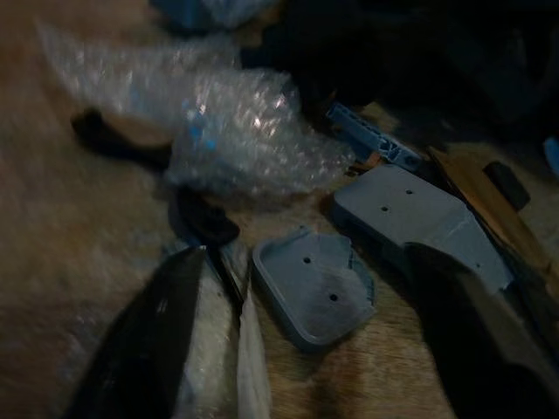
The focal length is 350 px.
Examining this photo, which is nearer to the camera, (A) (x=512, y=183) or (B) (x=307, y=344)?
(B) (x=307, y=344)

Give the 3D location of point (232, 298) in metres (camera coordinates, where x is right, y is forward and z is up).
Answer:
(-0.018, 0.135, -0.035)

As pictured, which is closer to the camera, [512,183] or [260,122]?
[260,122]

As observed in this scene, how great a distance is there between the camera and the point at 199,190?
14.8 centimetres

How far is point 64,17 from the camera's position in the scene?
0.794 feet

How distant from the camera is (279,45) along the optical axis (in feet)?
0.539

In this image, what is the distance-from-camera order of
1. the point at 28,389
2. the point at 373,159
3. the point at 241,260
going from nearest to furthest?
the point at 28,389
the point at 241,260
the point at 373,159

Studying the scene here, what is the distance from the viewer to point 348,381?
4.93 inches

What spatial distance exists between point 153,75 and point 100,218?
6.6cm

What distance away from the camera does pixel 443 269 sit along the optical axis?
0.087m

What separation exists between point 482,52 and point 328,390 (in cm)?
18.0

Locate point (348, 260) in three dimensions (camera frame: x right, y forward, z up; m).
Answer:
(0.029, 0.151, -0.023)

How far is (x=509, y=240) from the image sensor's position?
0.164 metres

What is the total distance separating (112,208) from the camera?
0.502 ft

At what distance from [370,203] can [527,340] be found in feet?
0.320

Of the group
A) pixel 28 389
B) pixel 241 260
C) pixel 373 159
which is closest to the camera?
pixel 28 389

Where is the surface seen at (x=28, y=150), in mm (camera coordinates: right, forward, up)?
(-119, 166, 26)

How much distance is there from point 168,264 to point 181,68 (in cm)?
12.7

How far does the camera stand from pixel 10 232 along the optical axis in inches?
5.49

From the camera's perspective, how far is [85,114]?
0.563ft

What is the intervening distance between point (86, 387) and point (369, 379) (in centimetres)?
9.7

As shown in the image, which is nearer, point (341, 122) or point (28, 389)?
point (28, 389)

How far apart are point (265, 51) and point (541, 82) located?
5.88 inches
